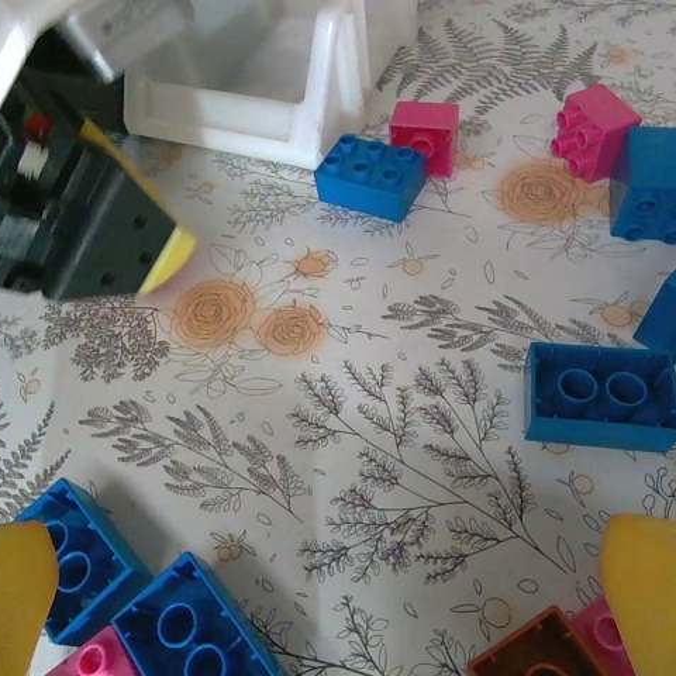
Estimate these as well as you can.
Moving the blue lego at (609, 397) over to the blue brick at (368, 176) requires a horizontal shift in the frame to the left.
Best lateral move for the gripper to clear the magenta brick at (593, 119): left.
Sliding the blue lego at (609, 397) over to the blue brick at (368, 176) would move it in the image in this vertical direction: up.
